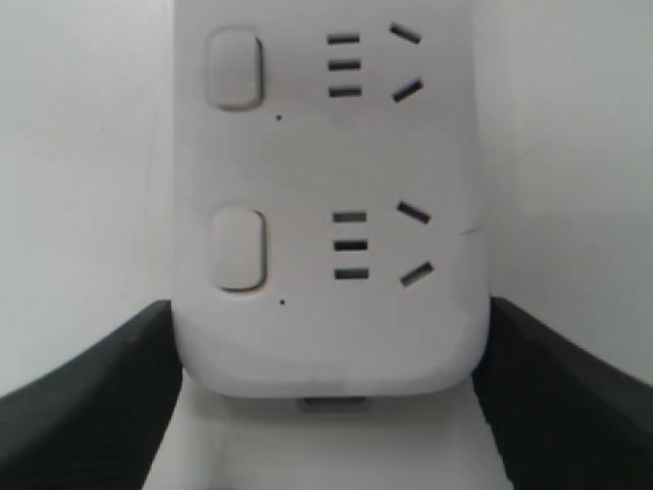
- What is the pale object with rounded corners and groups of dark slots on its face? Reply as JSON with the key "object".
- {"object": "power strip"}
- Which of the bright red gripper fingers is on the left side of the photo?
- The gripper finger on the left is black, not bright red.
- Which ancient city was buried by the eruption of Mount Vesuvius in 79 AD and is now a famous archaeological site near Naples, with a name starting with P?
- Pompeii
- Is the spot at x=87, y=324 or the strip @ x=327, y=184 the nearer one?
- The strip @ x=327, y=184
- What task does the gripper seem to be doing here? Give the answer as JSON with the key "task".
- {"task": "gripping or handling a power strip"}
